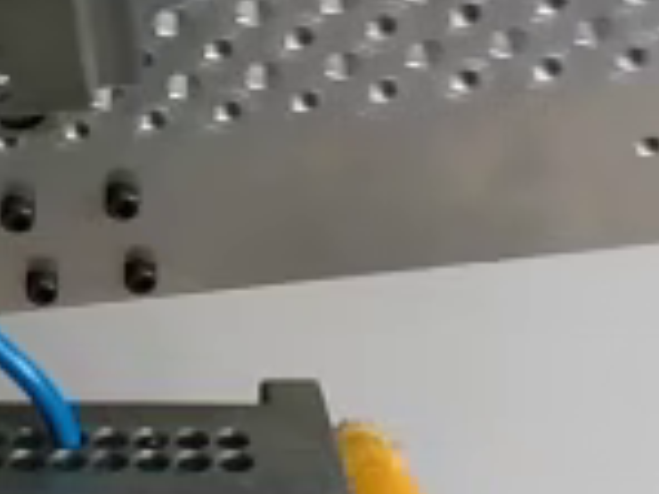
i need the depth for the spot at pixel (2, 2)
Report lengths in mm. 186 mm
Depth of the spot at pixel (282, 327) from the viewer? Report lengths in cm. 69.2 cm
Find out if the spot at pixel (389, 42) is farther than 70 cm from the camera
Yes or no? no
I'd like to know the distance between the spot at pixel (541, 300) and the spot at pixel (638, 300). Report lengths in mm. 51 mm
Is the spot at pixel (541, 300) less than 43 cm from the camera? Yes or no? no
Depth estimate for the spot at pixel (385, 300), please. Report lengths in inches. 28.0 in
